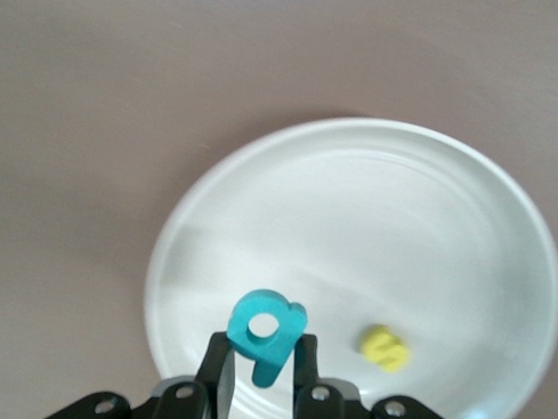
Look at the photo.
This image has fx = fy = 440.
Query: What's the camera depth reading for the spot at (453,177)? (in mm) Return JSON.
Result: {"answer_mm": 204}
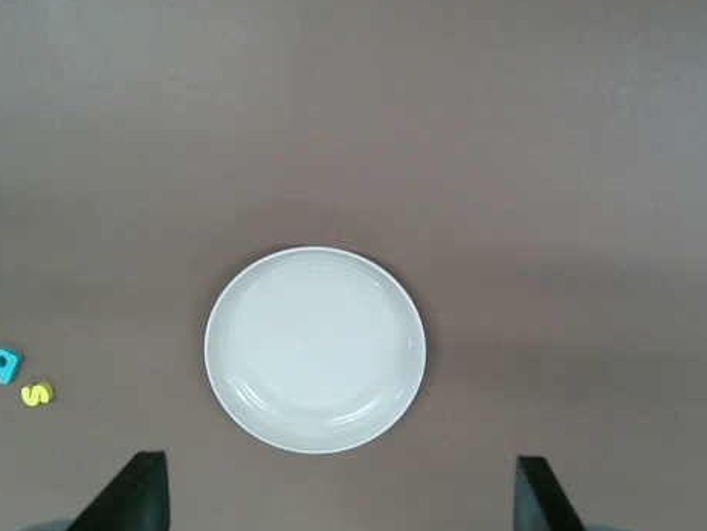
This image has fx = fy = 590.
Query: What's the camera depth reading for the spot at (104,331)? (in mm) Return JSON.
Result: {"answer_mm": 566}
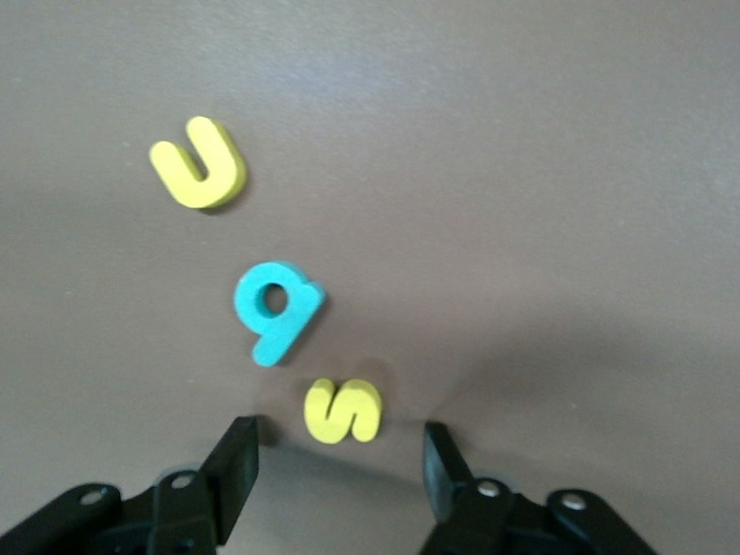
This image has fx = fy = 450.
Query: What's the camera depth reading for the spot at (504,393)? (in mm) Return JSON.
Result: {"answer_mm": 147}
